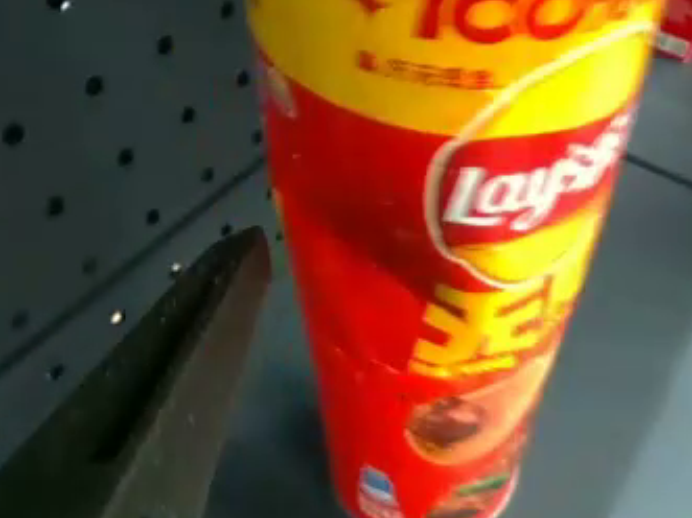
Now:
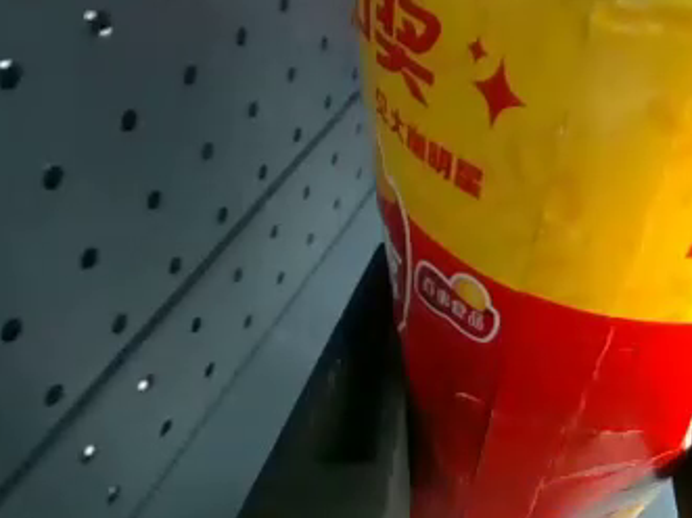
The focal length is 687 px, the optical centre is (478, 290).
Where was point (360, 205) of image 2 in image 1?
hidden
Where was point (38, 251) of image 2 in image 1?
[150, 100]
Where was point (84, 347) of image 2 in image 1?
[179, 186]
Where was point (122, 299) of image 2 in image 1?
[211, 155]
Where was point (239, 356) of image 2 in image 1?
hidden
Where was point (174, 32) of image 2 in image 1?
out of view
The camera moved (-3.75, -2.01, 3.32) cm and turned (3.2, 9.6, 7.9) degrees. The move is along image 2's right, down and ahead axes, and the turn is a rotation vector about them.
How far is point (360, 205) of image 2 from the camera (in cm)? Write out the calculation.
Match in image 1: hidden, so can't triangulate
Depth by eye ≈ 32.6 cm
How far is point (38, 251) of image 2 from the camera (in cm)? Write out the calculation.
Match in image 1: (150, 100)
Lens distortion: small
Corrected for the turn = (150, 100) rotated by (-3.2, -9.6, -7.9) degrees = (-23, 182)
Parallax in y = 182 - 251 = -69 px
Pixels from centre = 182 - 290 = -108 px
Depth = (focal length * move down - pixels from centre * move ahead) / parallax = (687 * (-2.01) - (-108) * 3.32) / (-69) = (-1380.87 - (-358.56)) / (-69) = -1022.31 / (-69) = 14.8 cm
